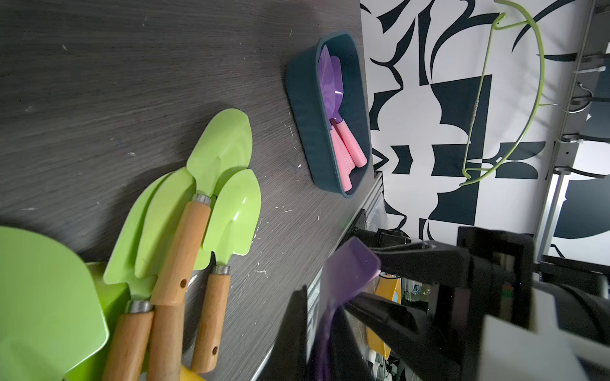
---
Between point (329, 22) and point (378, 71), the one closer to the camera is point (329, 22).
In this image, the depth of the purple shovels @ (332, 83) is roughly 0.35 meters.
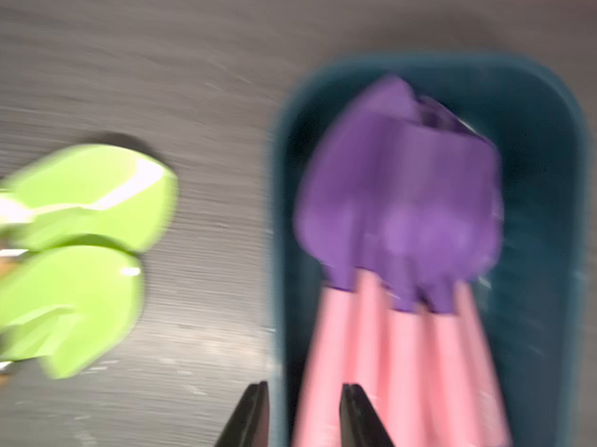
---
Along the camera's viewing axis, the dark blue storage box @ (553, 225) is 0.18 meters out.
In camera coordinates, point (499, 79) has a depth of 0.16 meters.
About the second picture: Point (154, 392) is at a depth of 0.25 meters.
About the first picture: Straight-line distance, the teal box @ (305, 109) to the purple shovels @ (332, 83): 0.09 meters.
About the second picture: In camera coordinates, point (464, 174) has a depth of 0.18 meters.
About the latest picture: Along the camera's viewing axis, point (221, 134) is 0.22 meters out.
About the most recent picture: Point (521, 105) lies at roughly 0.17 meters from the camera.
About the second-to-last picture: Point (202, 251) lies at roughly 0.21 meters from the camera.
